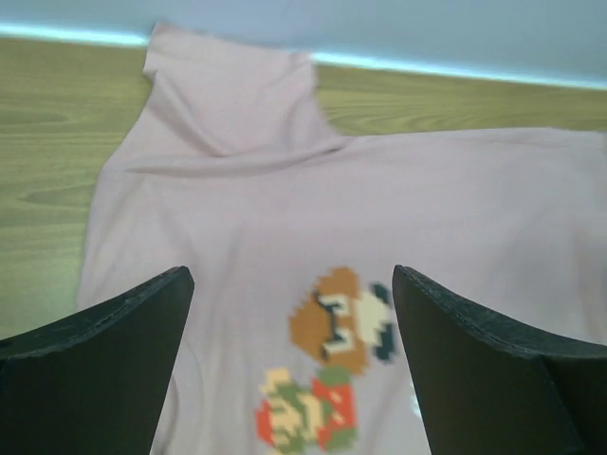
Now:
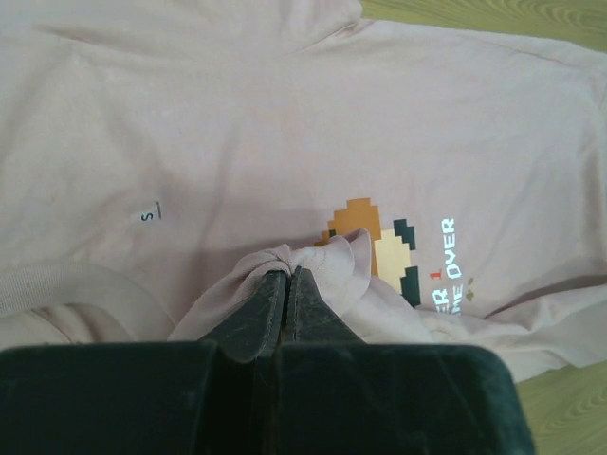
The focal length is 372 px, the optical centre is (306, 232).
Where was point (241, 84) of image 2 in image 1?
[250, 191]
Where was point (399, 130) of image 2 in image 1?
[375, 215]
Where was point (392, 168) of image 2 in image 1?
[368, 244]
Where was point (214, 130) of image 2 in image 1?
[230, 223]
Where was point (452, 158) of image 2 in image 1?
[425, 235]
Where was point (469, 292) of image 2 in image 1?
hidden
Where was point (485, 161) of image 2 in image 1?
[457, 235]
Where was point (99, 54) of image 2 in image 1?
[159, 180]
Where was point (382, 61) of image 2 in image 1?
[361, 164]
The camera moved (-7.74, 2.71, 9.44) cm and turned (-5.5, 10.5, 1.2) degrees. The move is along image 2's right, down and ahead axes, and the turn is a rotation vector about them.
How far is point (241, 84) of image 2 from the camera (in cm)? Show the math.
Match in image 1: (250, 191)
Lens distortion: small
With the camera's turn undone = (250, 191) rotated by (5.5, -10.5, -1.2) degrees = (175, 153)
Parallax in y = 153 - 84 = 69 px
Pixels from centre = 153 - 232 = -79 px
Depth = (focal length · move down - pixels from centre · move ahead) / parallax = (372 · 2.71 - (-79) · 9.44) / 69 = (1008.12 - (-745.76)) / 69 = 1753.88 / 69 = 25.4 cm
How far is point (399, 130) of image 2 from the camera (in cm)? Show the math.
Match in image 1: (375, 215)
Lens distortion: small
With the camera's turn undone = (375, 215) rotated by (5.5, -10.5, -1.2) degrees = (306, 179)
Parallax in x = 306 - 399 = -93 px
Pixels from centre = 306 - 306 = 0 px
Depth = (focal length · move right - pixels from centre · move ahead) / parallax = (372 · (-7.74) - 0 · 9.44) / (-93) = (-2879.28 - 0) / (-93) = -2879.28 / (-93) = 31.0 cm
